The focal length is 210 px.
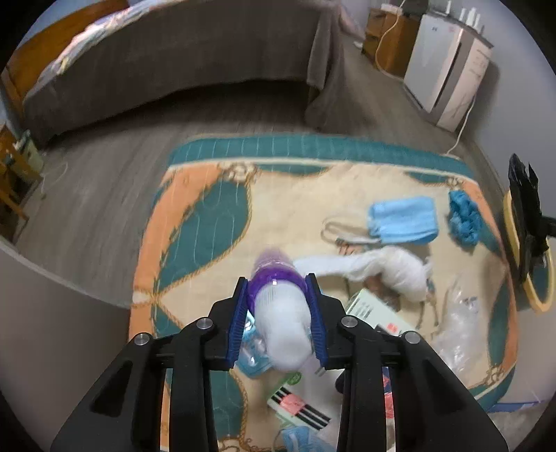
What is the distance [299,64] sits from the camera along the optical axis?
0.491 meters

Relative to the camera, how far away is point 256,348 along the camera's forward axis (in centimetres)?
15.5

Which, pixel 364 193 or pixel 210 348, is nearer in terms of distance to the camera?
pixel 210 348

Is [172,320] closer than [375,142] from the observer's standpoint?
Yes

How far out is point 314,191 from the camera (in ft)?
0.770

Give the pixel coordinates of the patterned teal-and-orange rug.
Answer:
[194, 222]

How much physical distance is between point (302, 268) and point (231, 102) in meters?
0.799

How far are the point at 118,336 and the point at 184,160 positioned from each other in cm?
31.1

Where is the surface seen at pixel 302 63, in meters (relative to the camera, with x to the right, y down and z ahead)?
(0.071, -0.487, 0.486)

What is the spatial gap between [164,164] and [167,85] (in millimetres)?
332

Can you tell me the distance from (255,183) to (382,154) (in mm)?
178

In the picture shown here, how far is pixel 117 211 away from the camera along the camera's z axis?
1.621 feet

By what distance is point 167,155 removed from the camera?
0.590m

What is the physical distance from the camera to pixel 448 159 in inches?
10.47

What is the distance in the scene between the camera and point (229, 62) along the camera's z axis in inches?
19.90

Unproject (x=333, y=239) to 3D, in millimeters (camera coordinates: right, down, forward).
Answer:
(56, 10, 211)

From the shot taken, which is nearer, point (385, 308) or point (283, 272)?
point (283, 272)

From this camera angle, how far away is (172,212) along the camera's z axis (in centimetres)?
21.6
